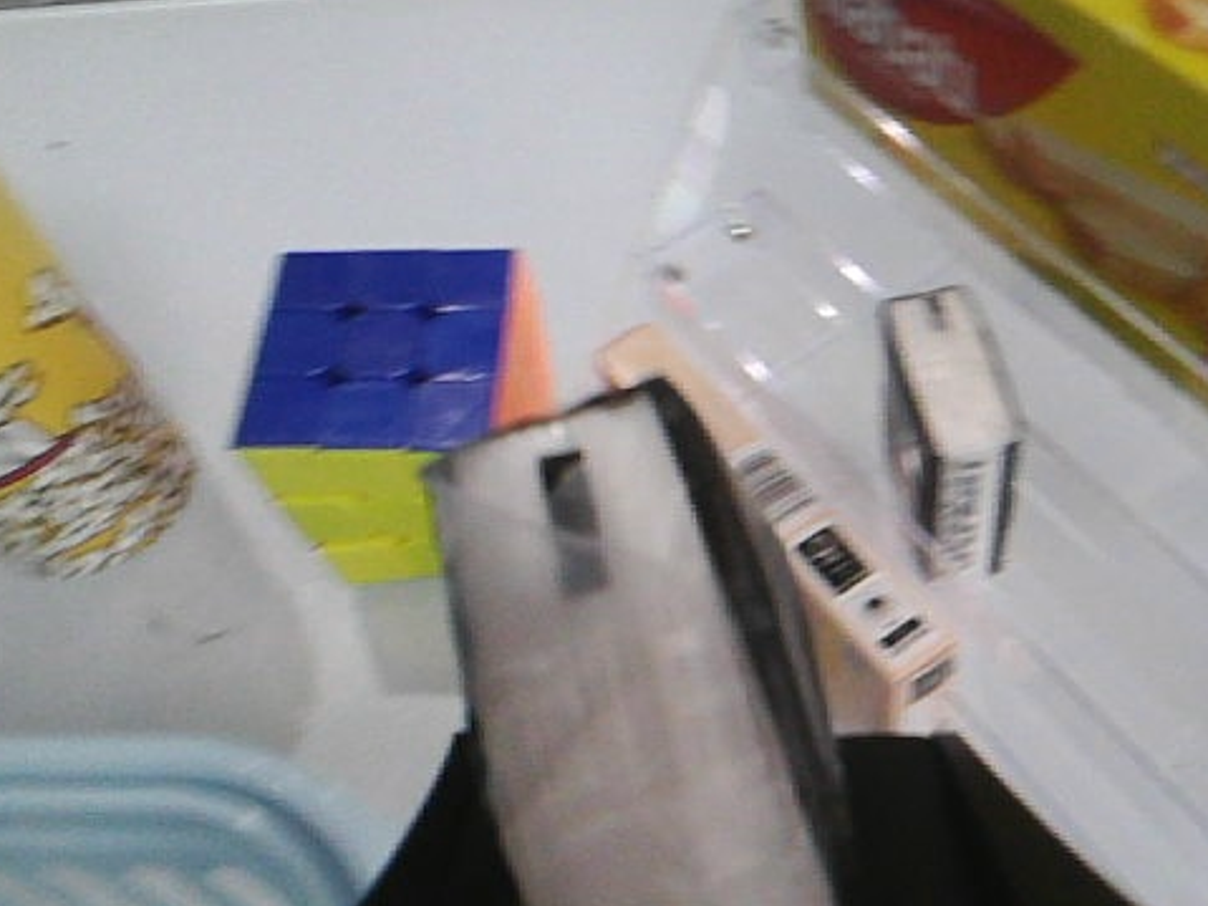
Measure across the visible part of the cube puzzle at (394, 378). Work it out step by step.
Real span ≈ 12.2 cm
Endpoints: (394, 251), (394, 579)
Span in pixels = 579 − 251 = 328 px
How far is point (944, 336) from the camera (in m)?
0.33
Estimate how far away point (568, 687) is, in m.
0.09
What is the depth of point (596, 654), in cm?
9.2
